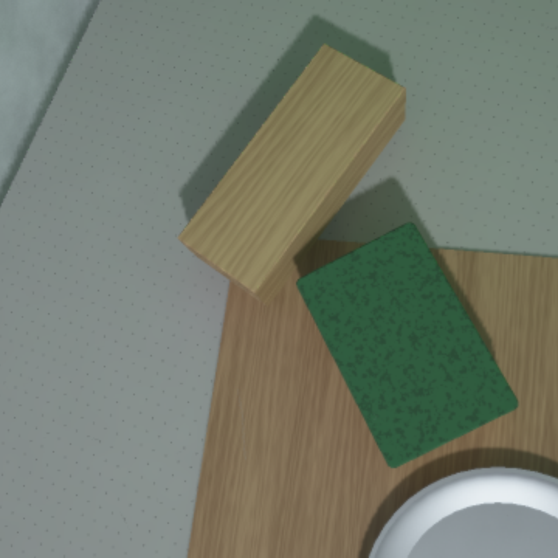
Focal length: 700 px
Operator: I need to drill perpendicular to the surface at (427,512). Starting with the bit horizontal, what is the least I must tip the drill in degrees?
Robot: About 66°
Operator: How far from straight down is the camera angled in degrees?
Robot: About 17°
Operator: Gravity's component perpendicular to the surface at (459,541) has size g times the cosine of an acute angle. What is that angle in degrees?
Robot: About 0°
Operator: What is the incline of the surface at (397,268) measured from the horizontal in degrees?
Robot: About 0°
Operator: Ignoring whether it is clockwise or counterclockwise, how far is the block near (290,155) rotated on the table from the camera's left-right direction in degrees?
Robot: About 53°
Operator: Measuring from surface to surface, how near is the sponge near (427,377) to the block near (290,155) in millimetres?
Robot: About 14 mm
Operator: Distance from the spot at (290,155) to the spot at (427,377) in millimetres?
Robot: About 138 mm
